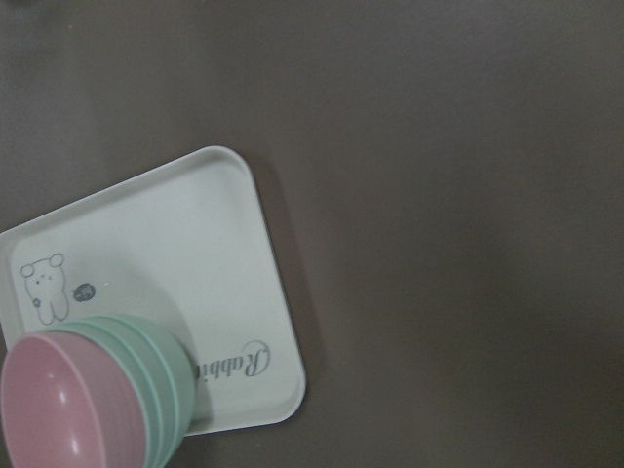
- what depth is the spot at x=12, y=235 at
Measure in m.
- Approximately 0.443 m.
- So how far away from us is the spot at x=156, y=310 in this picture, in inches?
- Approximately 15.4 in.
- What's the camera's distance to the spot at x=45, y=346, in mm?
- Approximately 311 mm.
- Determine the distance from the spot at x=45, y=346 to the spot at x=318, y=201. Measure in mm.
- Approximately 217 mm.
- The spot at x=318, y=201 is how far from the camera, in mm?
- Approximately 338 mm.
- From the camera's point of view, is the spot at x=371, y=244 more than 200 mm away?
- Yes.
